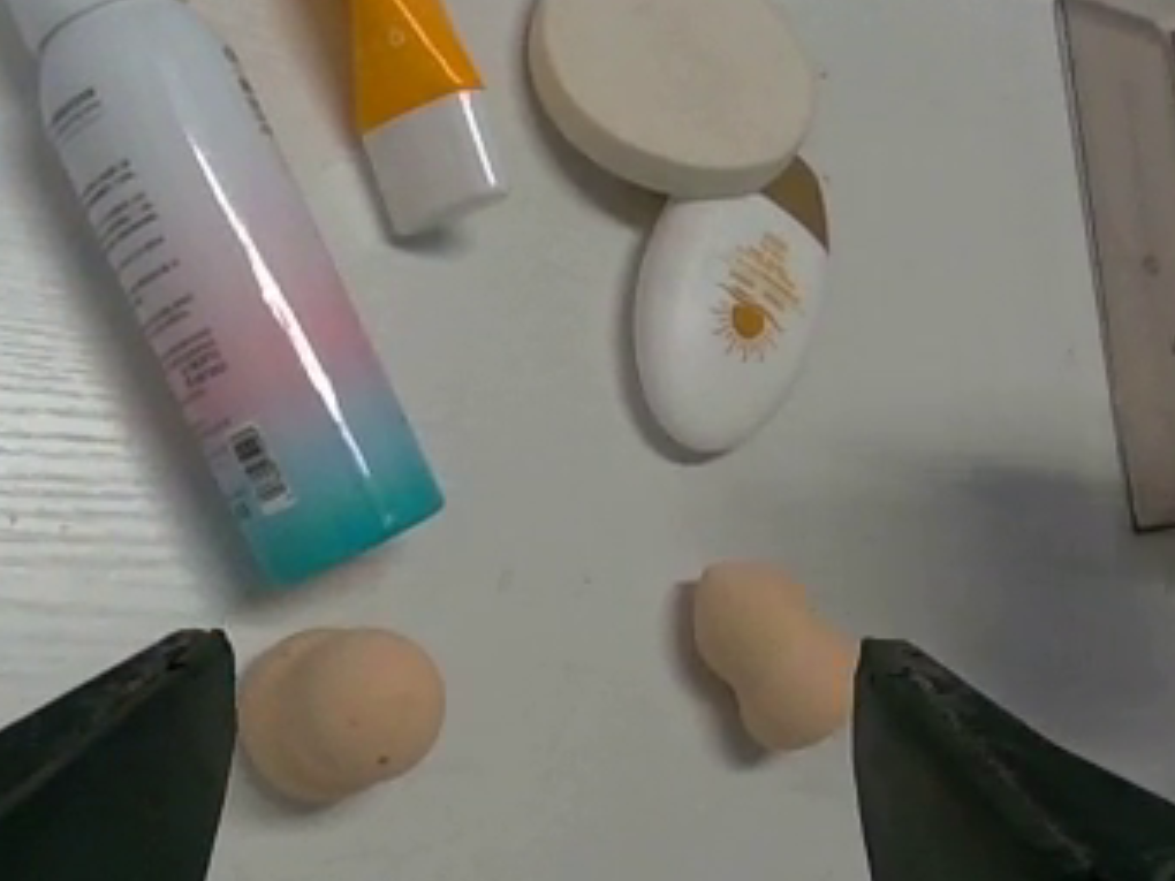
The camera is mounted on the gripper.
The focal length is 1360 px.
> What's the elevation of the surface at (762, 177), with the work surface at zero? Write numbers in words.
Thirty millimetres.
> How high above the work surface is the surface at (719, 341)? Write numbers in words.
Twenty-two millimetres.
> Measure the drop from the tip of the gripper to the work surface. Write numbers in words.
One hundred seventy-nine millimetres.
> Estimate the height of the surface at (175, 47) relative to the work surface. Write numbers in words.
Forty-one millimetres.
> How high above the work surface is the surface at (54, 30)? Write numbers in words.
Twenty-eight millimetres.
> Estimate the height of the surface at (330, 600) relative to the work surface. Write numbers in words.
Zero millimetres.
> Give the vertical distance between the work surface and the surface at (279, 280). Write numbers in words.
Forty-one millimetres.
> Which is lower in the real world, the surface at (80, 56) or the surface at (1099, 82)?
The surface at (1099, 82).
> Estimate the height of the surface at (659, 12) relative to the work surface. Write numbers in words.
Nineteen millimetres.
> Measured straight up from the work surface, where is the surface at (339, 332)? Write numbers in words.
Forty millimetres.
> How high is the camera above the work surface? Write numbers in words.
Three hundred eight millimetres.
